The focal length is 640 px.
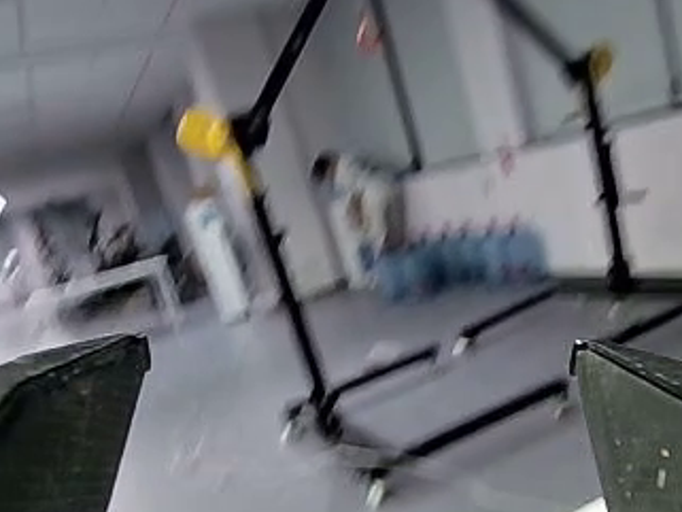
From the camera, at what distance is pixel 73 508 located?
7.5 centimetres

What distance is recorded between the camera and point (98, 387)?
0.08m

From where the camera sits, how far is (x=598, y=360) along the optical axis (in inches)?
3.58

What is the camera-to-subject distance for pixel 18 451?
6.6 centimetres

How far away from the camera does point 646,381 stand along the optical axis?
2.97 inches

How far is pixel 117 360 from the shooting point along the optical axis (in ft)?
0.29
